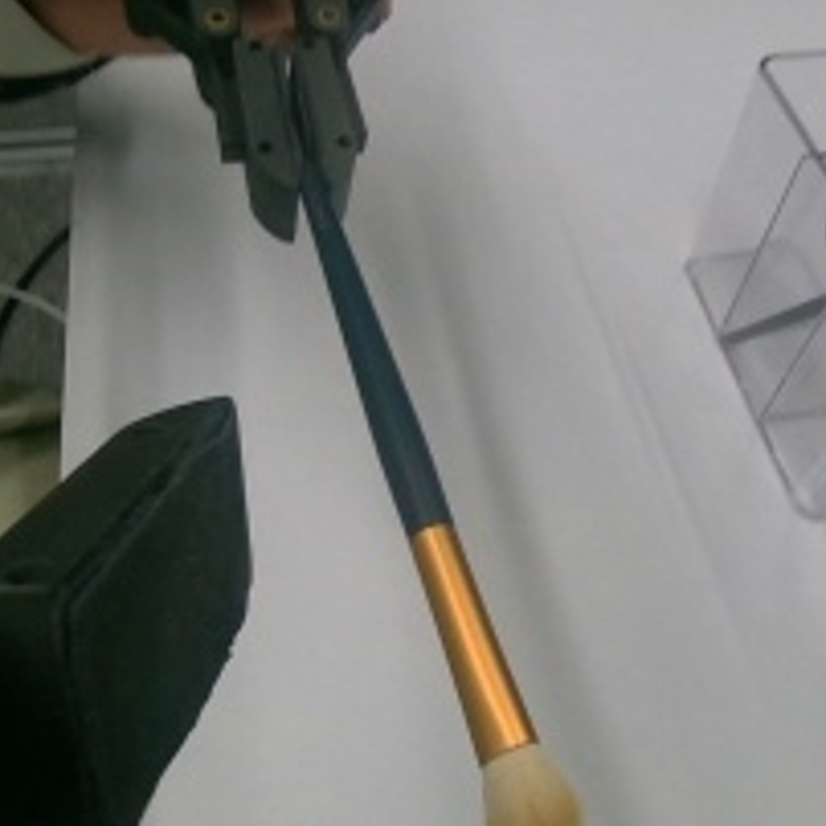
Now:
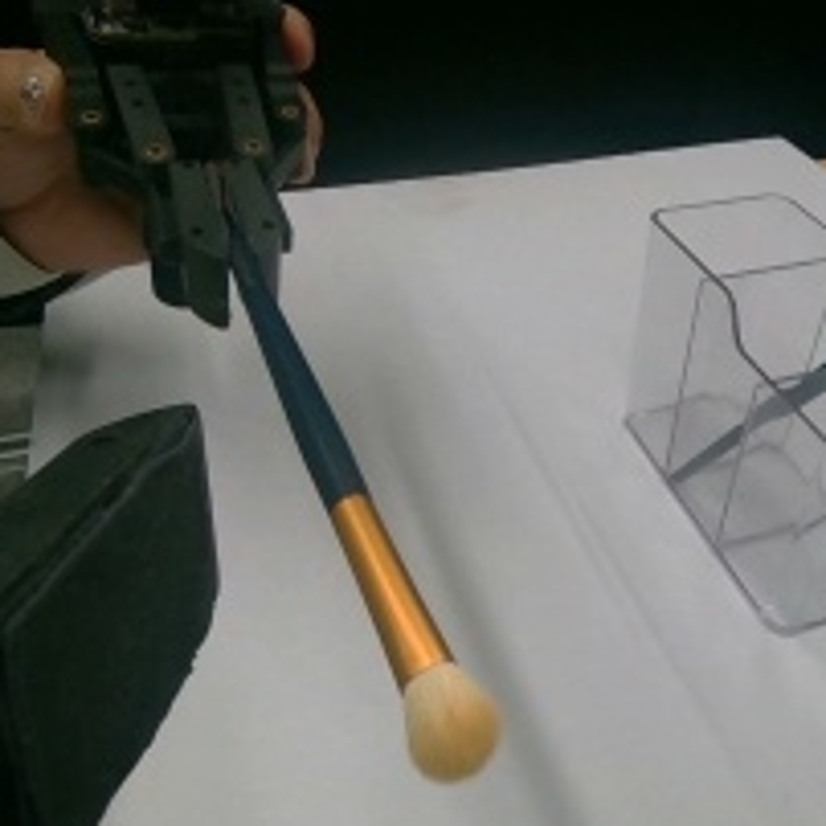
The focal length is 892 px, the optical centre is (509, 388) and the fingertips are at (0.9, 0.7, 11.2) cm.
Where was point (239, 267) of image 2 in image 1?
[310, 197]
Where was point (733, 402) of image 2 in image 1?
[809, 269]
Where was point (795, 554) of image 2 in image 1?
out of view
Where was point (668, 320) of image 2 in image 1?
[756, 182]
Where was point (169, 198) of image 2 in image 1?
[232, 81]
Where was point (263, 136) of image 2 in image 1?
[340, 0]
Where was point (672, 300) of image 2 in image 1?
[765, 159]
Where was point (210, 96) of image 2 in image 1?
out of view
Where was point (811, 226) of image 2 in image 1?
out of view
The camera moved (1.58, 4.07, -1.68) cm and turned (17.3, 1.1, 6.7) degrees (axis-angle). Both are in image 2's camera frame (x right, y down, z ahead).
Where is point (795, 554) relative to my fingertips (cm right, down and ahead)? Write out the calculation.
Match in image 1: out of view, so can't triangulate
Depth ≈ 28.3 cm
Right of the camera = (x - centre x) * depth / focal length = (795 - 509) * 28.3 / 892 = 9.1 cm
Down from the camera = (y - centre y) * depth / focal length = (554 - 388) * 28.3 / 892 = 5.3 cm
Offset = (right, down, depth) - fingertips = (9.1, 5.3, 28.3) - (0.9, 0.7, 11.2) = (8.2, 4.6, 17.1) cm
Between the fingers? no
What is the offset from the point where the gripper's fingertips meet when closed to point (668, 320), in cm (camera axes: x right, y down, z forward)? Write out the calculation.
Match in image 1: (756, 182)
Lens distortion: small
With the camera's turn undone = (756, 182) rotated by (-17.3, -1.1, -6.7) degrees = (722, 429)
Parallax in y = 429 - 320 = 109 px
Pixels from centre = 429 - 388 = 41 px
Depth = (focal length * move down - pixels from centre * move ahead) / parallax = (892 * 4.07 - 41 * (-1.68)) / 109 = (3630.44 - (-68.88)) / 109 = 3699.32 / 109 = 33.9 cm
Right of the camera = (x - centre x) * depth / focal length = (668 - 509) * 33.9 / 892 = 6.0 cm
Down from the camera = (y - centre y) * depth / focal length = (320 - 388) * 33.9 / 892 = -2.6 cm
Offset = (right, down, depth) - fingertips = (6.0, -2.6, 33.9) - (0.9, 0.7, 11.2) = (5.1, -3.3, 22.7) cm
Between the fingers? no
